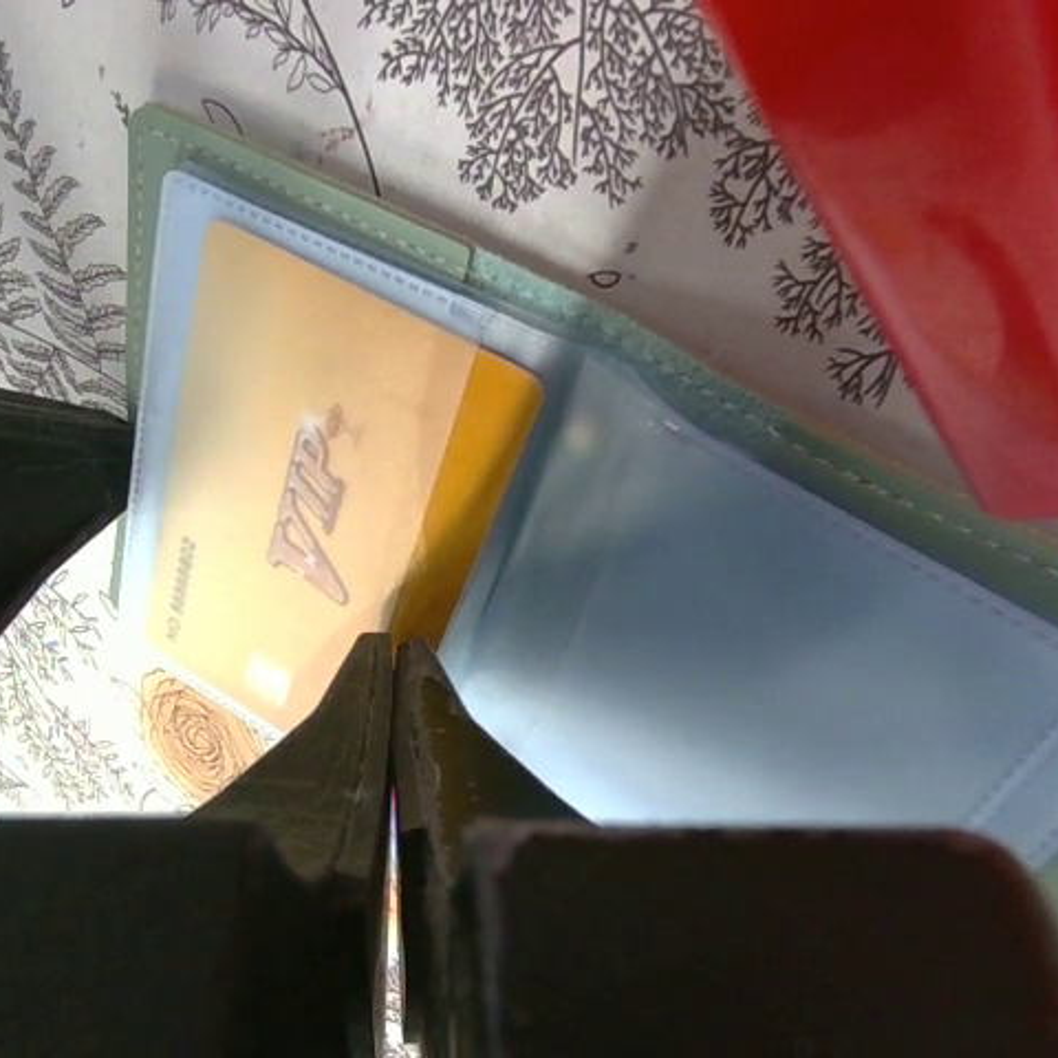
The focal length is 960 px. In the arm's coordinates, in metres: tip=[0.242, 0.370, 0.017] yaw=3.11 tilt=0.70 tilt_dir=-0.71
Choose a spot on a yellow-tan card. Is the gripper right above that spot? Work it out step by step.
Yellow-tan card: at (307, 497)
Going straight down, the gripper lands at: (402, 652)
Gap right in the image ≈ -0.017 m
Gap up in the image ≈ 0.023 m
Image right, in the arm's axes = (cos(yaw), sin(yaw)) = (cos(3.11), sin(3.11)) = (-1.000, 0.032)
Image up, in the arm's axes = (-sin(yaw), cos(yaw)) = (-0.032, -1.000)
Move = gap right × image right + gap up × image up = -0.017 × (-1.000, 0.032) + 0.023 × (-0.032, -1.000) = (0.016, -0.024) m
Target = tip + move = (0.242, 0.370) + (0.016, -0.024) = (0.258, 0.346) m
Distance to move = √(0.016² + (-0.024)²) = 0.029 m
Lined up (within 0.02 m)? 0.029 ≥ 0.02, so no
